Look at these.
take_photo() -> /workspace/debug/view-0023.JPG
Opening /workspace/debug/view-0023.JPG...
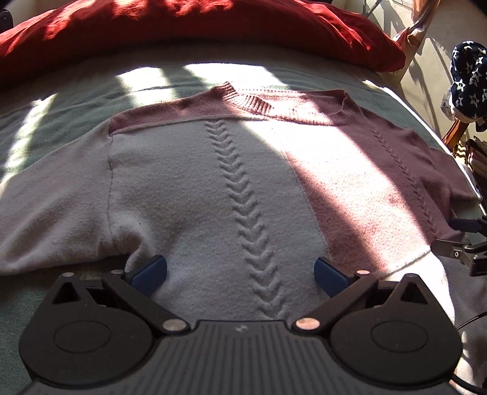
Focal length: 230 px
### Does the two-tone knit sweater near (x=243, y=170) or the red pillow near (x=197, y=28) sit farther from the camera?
The red pillow

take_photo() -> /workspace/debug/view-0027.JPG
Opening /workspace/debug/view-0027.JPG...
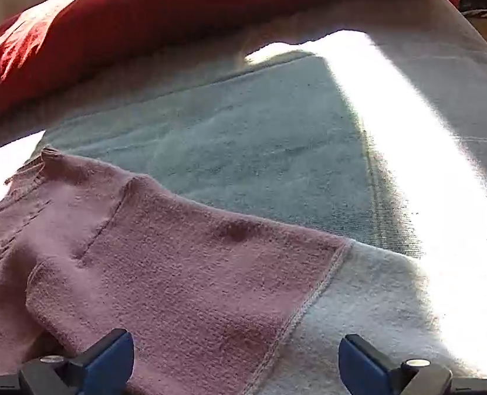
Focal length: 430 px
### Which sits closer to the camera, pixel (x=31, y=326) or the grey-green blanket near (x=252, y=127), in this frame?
Pixel (x=31, y=326)

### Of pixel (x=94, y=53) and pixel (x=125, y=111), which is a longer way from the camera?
Pixel (x=94, y=53)

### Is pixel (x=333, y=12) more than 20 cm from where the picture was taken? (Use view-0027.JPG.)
Yes

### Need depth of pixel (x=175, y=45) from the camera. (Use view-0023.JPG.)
38.7 cm

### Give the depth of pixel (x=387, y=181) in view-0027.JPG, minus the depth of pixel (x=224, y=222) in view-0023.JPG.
11.0 cm

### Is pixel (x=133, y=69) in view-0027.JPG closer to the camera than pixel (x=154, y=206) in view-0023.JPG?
No

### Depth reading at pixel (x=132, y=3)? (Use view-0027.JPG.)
61.0 cm

